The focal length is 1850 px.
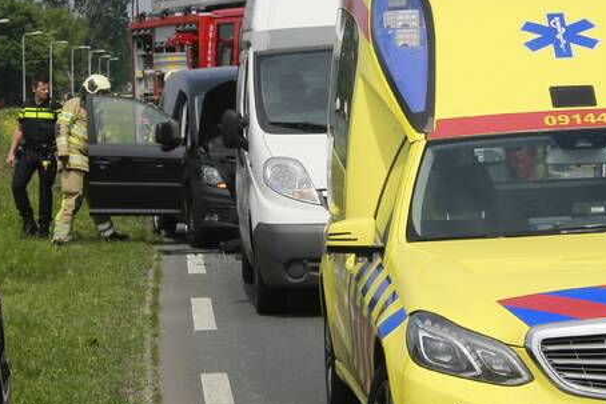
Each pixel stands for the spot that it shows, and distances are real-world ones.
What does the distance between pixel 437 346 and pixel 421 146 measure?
1.56 metres

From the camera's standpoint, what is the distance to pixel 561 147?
24.8 feet

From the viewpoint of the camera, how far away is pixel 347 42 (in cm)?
951

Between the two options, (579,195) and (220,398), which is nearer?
(579,195)

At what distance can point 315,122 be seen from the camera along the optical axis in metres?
14.6

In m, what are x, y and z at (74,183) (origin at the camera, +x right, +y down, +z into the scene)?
(-2.43, -0.20, 19.54)

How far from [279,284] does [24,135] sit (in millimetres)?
7895

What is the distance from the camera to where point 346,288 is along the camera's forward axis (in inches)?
312

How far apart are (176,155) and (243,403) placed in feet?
32.9

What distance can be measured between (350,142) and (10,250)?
9714 mm

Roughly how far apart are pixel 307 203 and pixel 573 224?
21.6 ft

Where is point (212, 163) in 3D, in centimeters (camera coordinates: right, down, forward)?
(-89, -38, 1825)

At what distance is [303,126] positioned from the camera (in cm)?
1452

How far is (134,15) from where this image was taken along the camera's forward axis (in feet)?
144

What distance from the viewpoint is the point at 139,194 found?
1940cm

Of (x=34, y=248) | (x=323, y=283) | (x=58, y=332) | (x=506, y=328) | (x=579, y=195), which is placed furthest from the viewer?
(x=34, y=248)

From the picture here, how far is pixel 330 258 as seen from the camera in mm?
8729

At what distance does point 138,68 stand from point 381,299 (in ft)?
117

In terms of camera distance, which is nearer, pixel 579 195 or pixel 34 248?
pixel 579 195

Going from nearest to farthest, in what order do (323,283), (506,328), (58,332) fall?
(506,328) < (323,283) < (58,332)

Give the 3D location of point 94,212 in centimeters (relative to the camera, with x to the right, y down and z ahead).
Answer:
(-222, 11, 1962)

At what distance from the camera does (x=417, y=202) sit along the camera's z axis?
738cm

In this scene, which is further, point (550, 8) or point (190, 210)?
point (190, 210)
